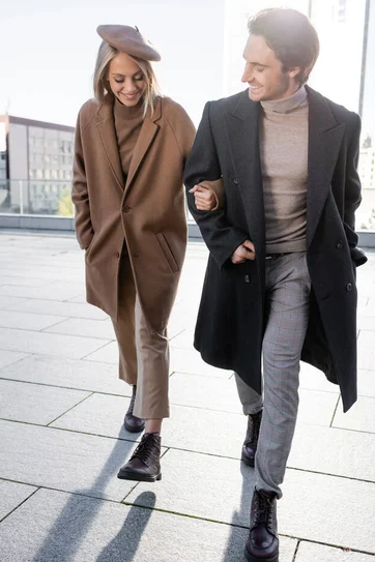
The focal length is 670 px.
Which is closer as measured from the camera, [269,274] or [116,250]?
[269,274]

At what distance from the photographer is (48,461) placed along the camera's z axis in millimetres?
3100

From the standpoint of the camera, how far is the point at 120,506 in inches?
106

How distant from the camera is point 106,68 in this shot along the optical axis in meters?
2.84

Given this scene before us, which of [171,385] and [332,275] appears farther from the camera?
[171,385]

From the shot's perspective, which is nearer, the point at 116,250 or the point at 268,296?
the point at 268,296

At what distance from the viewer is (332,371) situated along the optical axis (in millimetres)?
2698

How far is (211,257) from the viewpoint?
2.71 m

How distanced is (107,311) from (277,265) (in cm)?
105

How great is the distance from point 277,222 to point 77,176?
112 centimetres

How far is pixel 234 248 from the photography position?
2483 mm

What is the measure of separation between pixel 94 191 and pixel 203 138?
0.70m

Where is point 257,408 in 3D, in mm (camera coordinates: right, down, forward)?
(329, 600, 3128)

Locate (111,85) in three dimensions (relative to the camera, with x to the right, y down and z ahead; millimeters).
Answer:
(-324, -833, 2847)

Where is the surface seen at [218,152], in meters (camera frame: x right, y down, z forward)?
(0.12, -0.50, 2.61)

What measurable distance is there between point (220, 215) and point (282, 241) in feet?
0.87

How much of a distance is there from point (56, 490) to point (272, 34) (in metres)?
2.01

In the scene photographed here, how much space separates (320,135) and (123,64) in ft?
2.94

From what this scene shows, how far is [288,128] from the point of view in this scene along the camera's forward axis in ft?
8.20

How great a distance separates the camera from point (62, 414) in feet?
12.1

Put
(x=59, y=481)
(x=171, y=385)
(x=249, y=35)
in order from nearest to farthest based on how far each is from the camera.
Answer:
(x=249, y=35), (x=59, y=481), (x=171, y=385)

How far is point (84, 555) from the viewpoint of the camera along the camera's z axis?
7.72ft

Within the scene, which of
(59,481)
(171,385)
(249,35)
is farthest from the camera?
(171,385)
